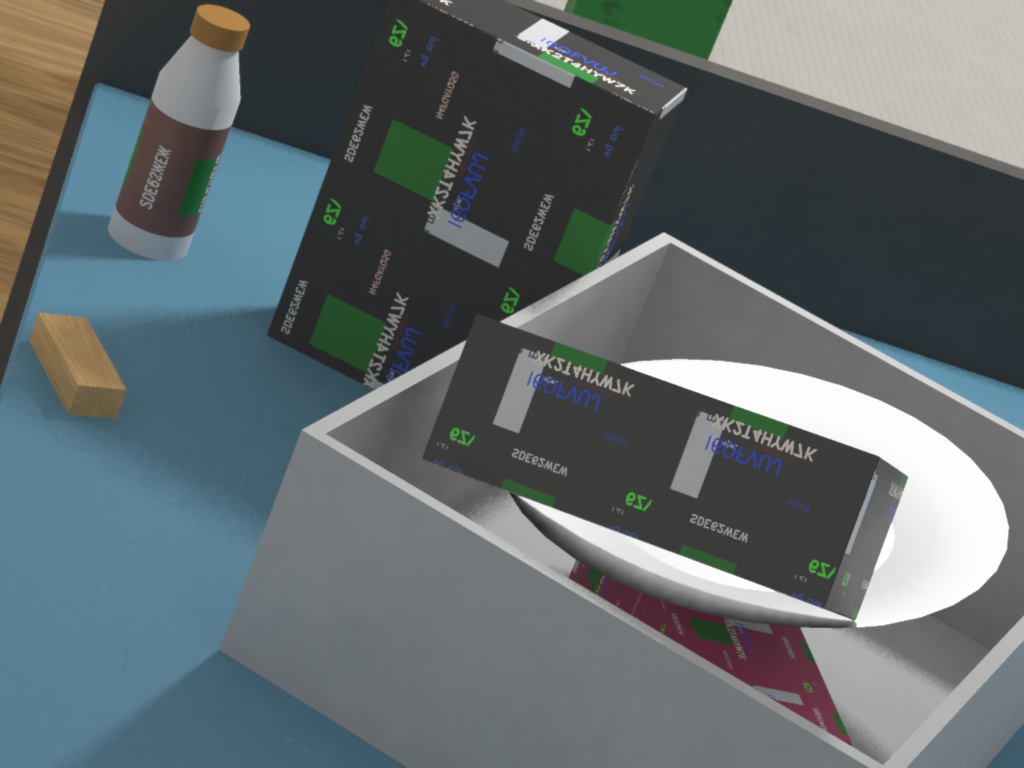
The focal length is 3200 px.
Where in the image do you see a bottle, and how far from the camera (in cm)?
(181, 139), 174.5 cm

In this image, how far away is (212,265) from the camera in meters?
1.80

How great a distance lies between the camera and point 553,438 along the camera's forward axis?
143.4 centimetres

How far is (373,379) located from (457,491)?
12.8 centimetres

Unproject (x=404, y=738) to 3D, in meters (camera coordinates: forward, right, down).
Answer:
(1.423, -0.048, 0.158)

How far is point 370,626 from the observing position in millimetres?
1415

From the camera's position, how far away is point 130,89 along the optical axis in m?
1.97

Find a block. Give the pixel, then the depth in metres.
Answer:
[77, 366], 1.603 metres

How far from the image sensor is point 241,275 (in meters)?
1.80

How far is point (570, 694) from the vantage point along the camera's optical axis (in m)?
1.38

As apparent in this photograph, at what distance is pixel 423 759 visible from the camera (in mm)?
1421

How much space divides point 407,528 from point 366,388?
347 millimetres

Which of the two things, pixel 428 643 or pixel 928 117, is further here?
pixel 928 117

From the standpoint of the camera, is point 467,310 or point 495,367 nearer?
point 495,367

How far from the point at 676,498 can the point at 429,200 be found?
332mm

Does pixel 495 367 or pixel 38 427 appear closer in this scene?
pixel 495 367

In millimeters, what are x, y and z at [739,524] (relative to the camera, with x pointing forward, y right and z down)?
(1403, 100, 62)

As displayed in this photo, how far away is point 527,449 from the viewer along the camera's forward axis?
1437 mm

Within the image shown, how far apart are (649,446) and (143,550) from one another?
0.837 feet
